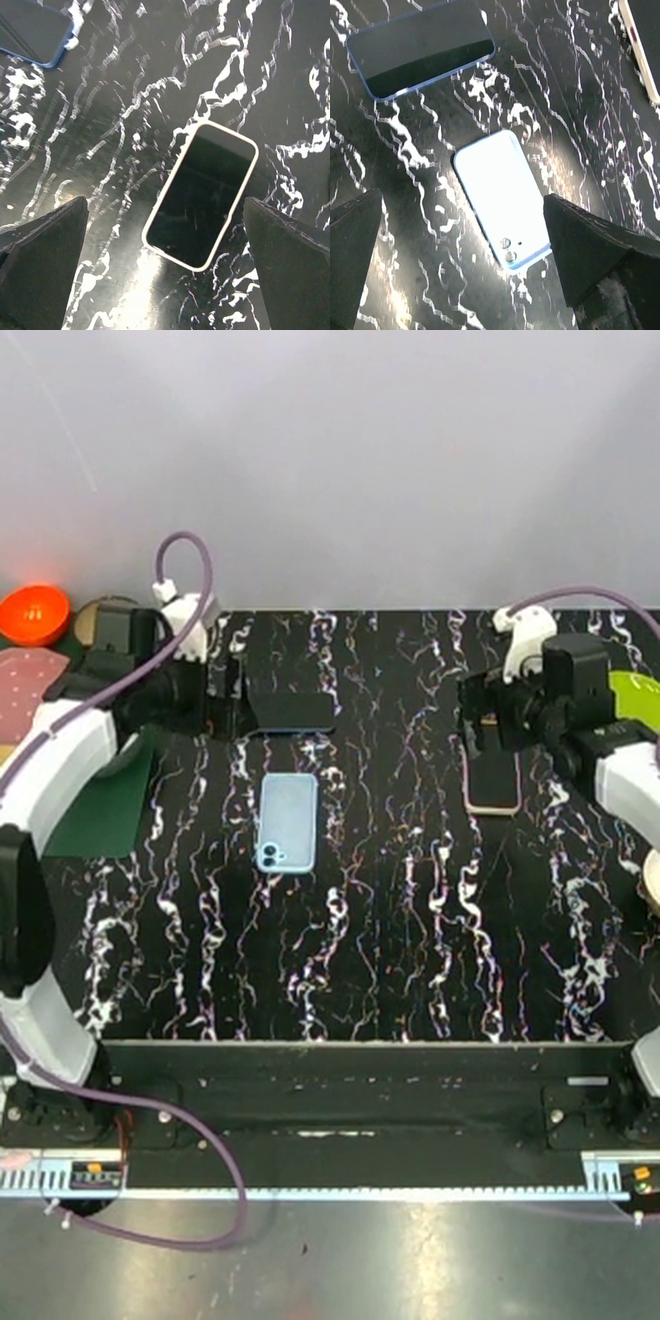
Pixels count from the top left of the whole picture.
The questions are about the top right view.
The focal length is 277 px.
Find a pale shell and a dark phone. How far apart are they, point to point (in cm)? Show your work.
Pale shell: at (503, 196), depth ≈ 31.2 cm
Dark phone: at (421, 47), depth ≈ 28.6 cm
Offset across the image ≈ 18.1 cm
Depth offset = 31.2 − 28.6 = 2.6 cm
Total distance = √(offset across the image² + depth offset²) = √(18.1² + 2.6²) = 18.3 cm
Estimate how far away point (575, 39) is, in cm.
33.9
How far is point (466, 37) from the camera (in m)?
0.298
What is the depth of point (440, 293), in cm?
29.8
